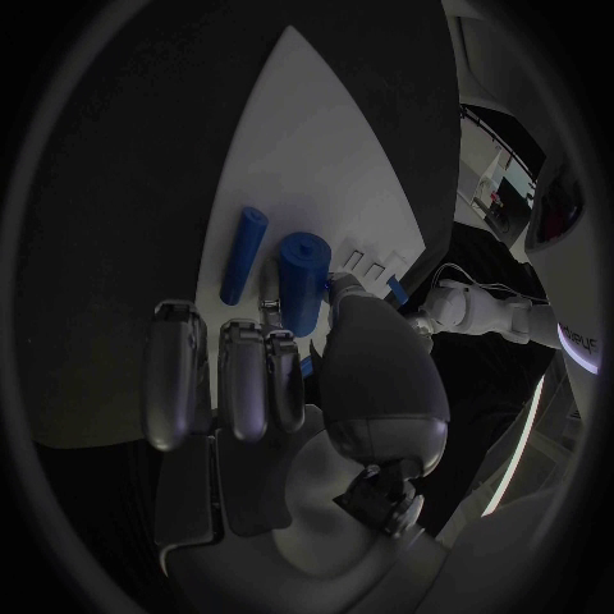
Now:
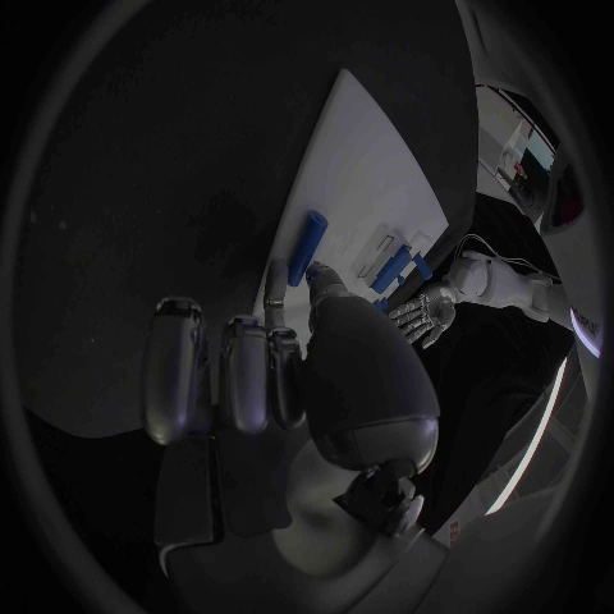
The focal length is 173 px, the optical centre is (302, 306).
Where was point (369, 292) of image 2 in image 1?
hidden
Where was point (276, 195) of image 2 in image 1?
[204, 182]
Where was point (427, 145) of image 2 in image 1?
[404, 147]
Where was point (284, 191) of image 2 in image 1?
[214, 178]
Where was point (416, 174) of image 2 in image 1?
[390, 180]
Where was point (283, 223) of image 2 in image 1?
[213, 220]
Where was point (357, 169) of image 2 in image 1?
[313, 158]
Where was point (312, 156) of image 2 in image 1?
[248, 133]
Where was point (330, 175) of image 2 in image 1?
[275, 161]
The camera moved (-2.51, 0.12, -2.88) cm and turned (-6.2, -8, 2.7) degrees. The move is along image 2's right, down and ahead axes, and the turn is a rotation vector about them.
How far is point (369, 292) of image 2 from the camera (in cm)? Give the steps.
In image 1: hidden, so can't triangulate
Depth by eye ~ 27.8 cm
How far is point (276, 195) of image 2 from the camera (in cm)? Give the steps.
In image 1: (204, 182)
Lens distortion: too large to triangulate
Depth by eye ~ 9.8 cm
